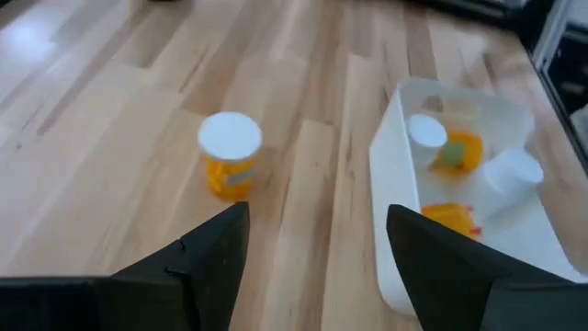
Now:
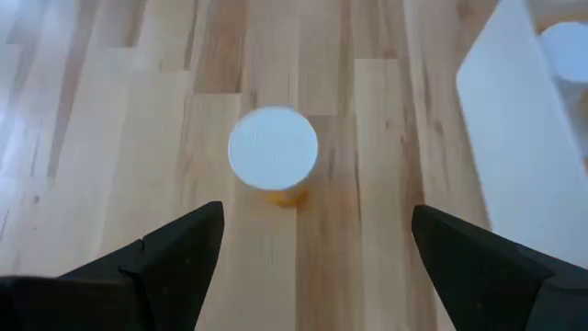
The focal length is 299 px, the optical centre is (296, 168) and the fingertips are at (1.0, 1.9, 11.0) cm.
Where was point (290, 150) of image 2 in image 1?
[242, 140]
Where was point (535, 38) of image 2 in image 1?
[402, 118]
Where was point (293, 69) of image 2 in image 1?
[258, 113]
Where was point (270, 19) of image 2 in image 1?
[252, 79]
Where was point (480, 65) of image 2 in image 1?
[381, 137]
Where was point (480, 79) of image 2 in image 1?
[381, 146]
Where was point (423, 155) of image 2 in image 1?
[337, 190]
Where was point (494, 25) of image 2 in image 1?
[389, 113]
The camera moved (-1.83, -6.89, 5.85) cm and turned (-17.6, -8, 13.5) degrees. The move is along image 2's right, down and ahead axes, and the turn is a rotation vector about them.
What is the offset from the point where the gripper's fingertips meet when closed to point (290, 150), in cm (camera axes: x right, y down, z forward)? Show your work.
In image 1: (242, 140)
Lens distortion: small
Corrected for the turn = (242, 140) rotated by (17.6, 8, -13.5) degrees = (265, 53)
Shift in y = 53 - 150 = -97 px
Pixels from centre = 53 - 168 = -115 px
Depth = (focal length · move down - pixels from centre · move ahead) / shift = (299 · (-6.89) - (-115) · 5.85) / (-97) = (-2060.11 - (-672.75)) / (-97) = -1387.36 / (-97) = 14.3 cm
Right of the camera = (x - centre x) · depth / focal length = (290 - 296) · 14.3 / 299 = -0.3 cm
Down from the camera = (y - centre y) · depth / focal length = (150 - 168) · 14.3 / 299 = -0.9 cm
From the fingertips = (right, down, depth) - fingertips = (-0.3, -0.9, 14.3) - (1.0, 1.9, 11.0) = (-1.3, -2.8, 3.3) cm
Between the fingers? no
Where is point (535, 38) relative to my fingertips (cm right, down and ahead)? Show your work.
In image 1: (402, 118)
Lens distortion: small
Corrected for the turn = (402, 118) rotated by (17.6, 8, -13.5) degrees = (439, -26)
Shift in x = 439 - 535 = -96 px
Pixels from centre = 439 - 296 = 143 px
Depth = (focal length · move right - pixels from centre · move ahead) / shift = (299 · (-1.83) - 143 · 5.85) / (-96) = (-547.17 - 836.55) / (-96) = -1383.72 / (-96) = 14.4 cm
Right of the camera ≈ 11.7 cm
Down from the camera ≈ -6.4 cm
From the fingertips = (right, down, depth) - fingertips = (11.7, -6.4, 14.4) - (1.0, 1.9, 11.0) = (10.7, -8.3, 3.4) cm
Between the fingers? no
